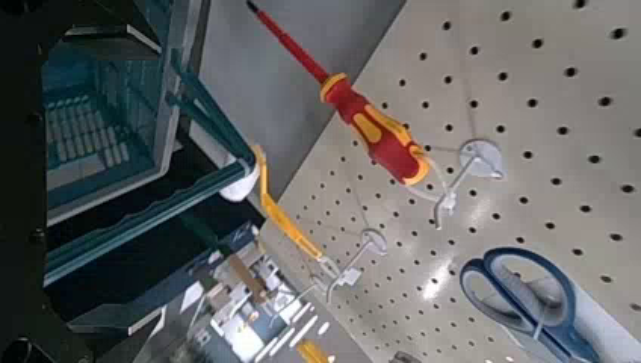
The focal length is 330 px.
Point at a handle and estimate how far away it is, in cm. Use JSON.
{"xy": [395, 152], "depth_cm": 22.7}
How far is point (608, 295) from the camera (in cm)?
26.4
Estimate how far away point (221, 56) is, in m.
0.489
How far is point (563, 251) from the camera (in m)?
0.271
